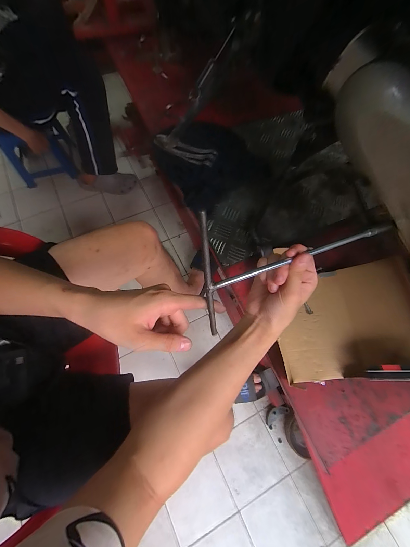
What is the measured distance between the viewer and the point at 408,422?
76.2 cm

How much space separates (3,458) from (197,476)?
65.6 cm

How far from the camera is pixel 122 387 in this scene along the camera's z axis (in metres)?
0.424

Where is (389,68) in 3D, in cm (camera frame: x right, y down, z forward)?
(19.1, -21.2, 22.9)

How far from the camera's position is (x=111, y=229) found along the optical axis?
42.8 cm

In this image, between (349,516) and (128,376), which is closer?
(128,376)

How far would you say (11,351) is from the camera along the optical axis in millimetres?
335

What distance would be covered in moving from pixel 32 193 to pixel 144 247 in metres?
1.013

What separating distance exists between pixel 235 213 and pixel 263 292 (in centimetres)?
28.3

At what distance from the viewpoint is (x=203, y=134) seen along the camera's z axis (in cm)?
56.0

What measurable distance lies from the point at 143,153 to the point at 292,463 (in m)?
1.460

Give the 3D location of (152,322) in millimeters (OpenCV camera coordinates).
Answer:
(-57, 54, 241)

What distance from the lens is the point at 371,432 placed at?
0.382 m

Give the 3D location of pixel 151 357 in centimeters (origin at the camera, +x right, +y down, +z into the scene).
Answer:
(-20.1, 31.5, 82.8)

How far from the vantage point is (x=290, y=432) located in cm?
75.7

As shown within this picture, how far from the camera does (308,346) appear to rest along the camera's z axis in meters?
0.429

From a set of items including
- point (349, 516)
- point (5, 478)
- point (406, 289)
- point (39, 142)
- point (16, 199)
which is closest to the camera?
point (5, 478)

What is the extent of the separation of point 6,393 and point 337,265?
62.7 cm

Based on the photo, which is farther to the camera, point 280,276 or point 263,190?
point 263,190

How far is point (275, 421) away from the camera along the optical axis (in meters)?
0.767

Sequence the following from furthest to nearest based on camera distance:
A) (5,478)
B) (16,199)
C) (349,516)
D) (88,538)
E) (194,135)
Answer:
(16,199) → (349,516) → (194,135) → (5,478) → (88,538)

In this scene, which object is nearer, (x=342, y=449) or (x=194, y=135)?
(x=342, y=449)

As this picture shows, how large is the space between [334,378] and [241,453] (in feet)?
1.733
